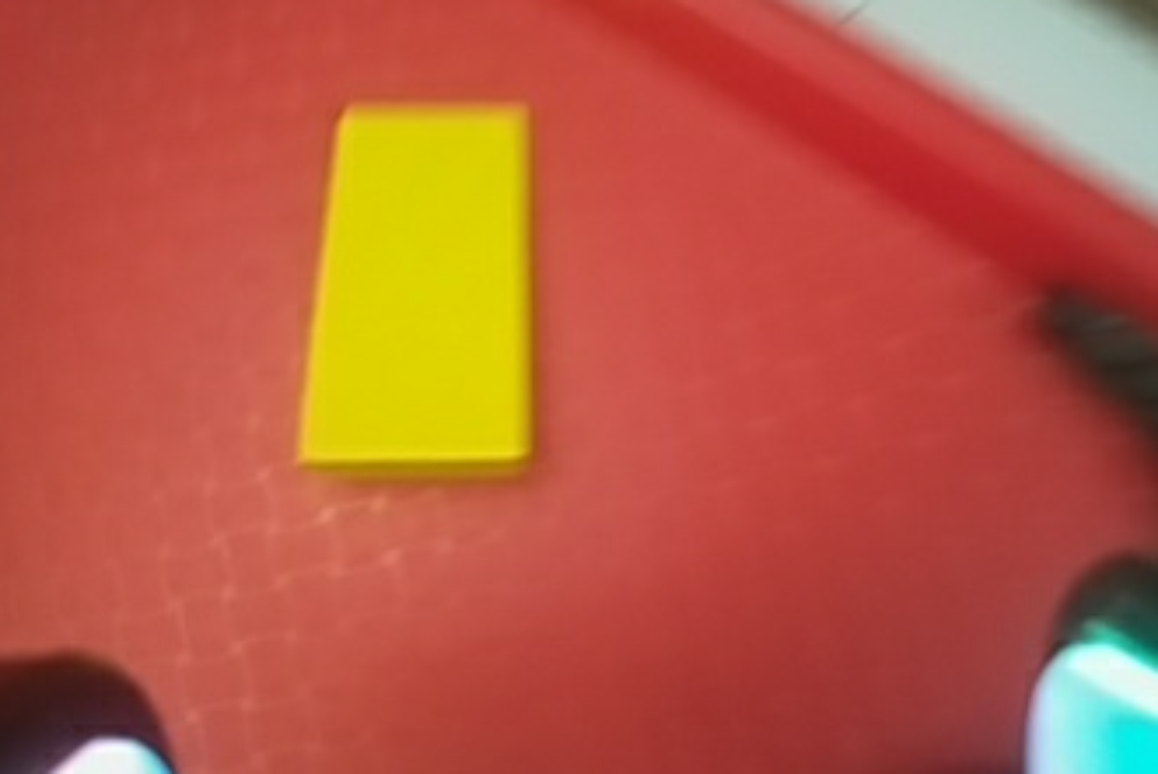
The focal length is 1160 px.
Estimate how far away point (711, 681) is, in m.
0.173
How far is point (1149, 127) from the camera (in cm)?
20.6
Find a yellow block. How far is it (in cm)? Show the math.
Position in the image: (421, 348)
Edges: (320, 288), (530, 288)
Size in pixels = 530 - 320 = 210 px
True size ≈ 3.1 cm
Depth = focal length · true size / size in pixels = 1160 · 3.1 / 210 = 17.1 cm
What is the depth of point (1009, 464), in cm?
18.4
